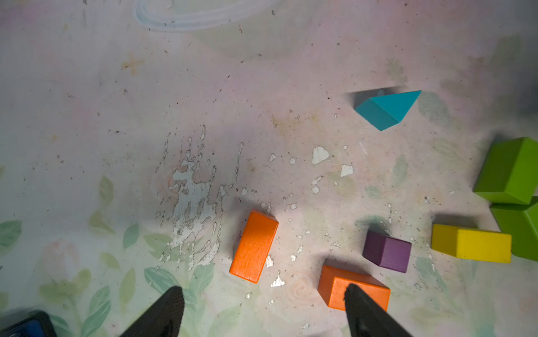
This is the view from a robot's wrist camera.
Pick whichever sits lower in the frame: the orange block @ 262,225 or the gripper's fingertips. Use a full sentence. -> In the frame, the gripper's fingertips appear lower than the orange block @ 262,225.
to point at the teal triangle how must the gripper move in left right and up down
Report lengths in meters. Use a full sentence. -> Pointing the fingers straight at the teal triangle calls for a shift of 0.132 m to the right and 0.063 m up.
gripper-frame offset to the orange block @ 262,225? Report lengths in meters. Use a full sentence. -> Measured from the fingertips in the gripper frame, the orange block @ 262,225 lies 0.002 m to the left, 0.032 m down and 0.078 m forward.
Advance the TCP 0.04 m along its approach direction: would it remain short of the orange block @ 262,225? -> Yes.
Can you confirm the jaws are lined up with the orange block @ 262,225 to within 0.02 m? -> No.
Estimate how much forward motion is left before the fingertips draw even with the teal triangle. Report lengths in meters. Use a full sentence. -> Moving straight along its axis, the tool tip reaches the level of the teal triangle after 0.136 m.
